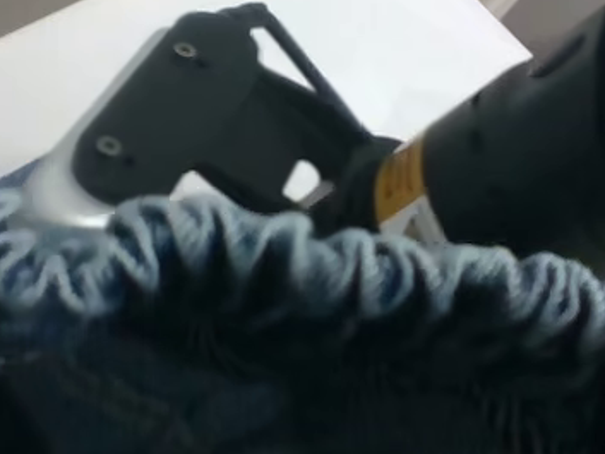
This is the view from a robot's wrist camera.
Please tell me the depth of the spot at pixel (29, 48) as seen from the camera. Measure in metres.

0.452

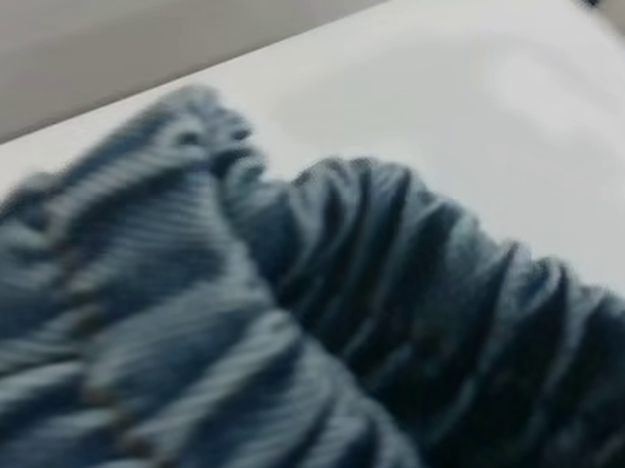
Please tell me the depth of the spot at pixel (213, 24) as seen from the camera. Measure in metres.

0.523

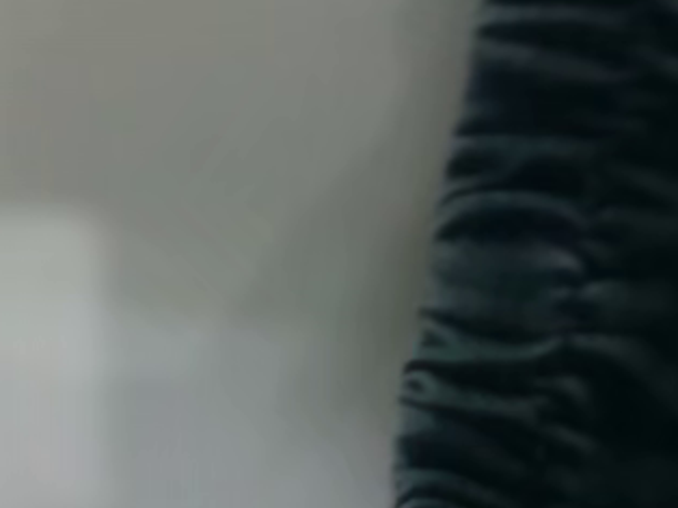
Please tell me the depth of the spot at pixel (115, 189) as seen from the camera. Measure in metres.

0.158

